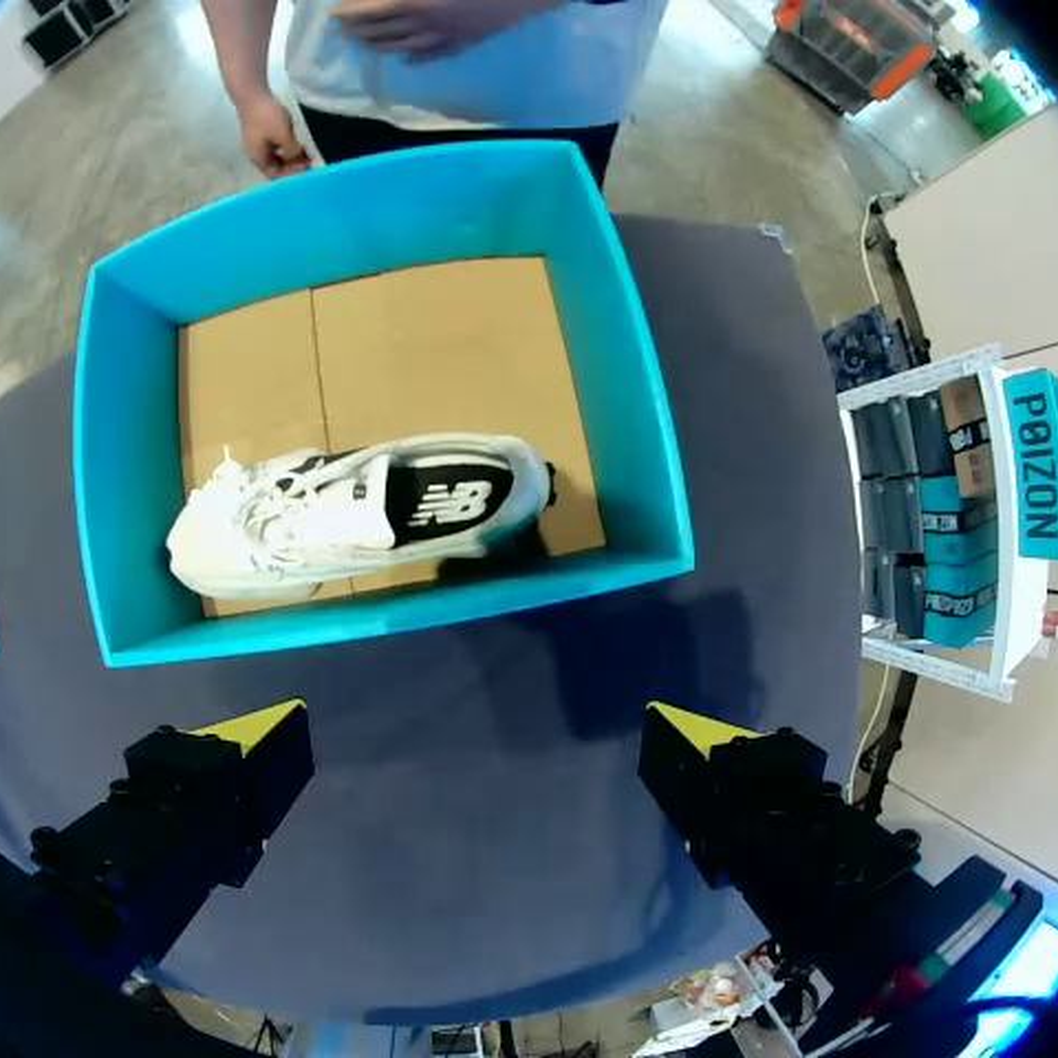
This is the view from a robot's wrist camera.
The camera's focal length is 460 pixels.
<question>Is the shoe at column 278, row 527 more than 4.4 centimeters wide, edge to edge?</question>
<answer>yes</answer>
